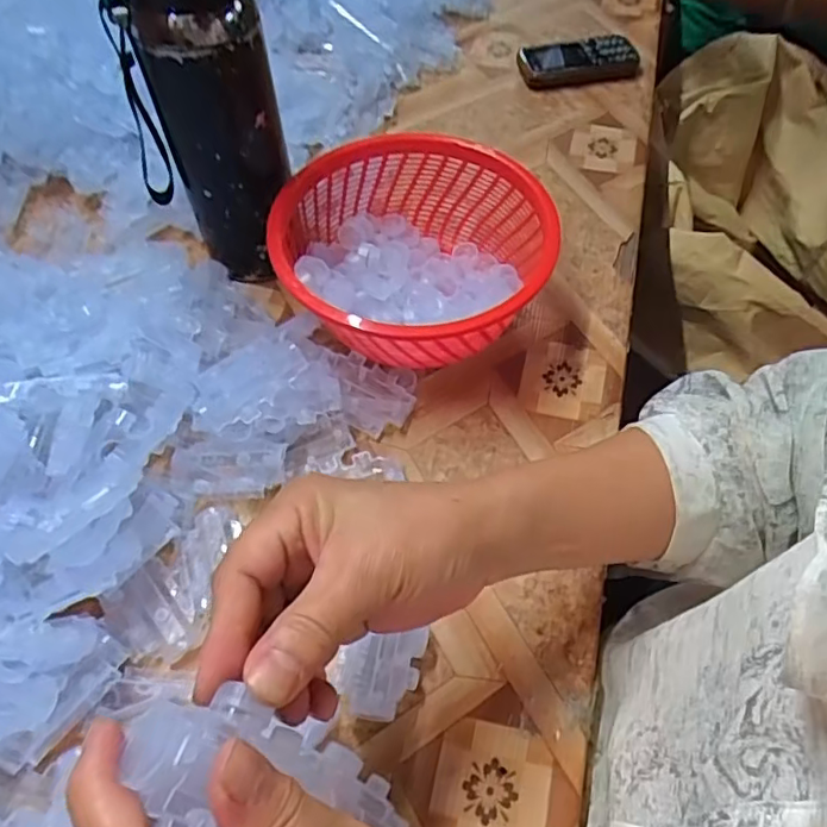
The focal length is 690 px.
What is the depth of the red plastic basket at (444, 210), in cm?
47.1
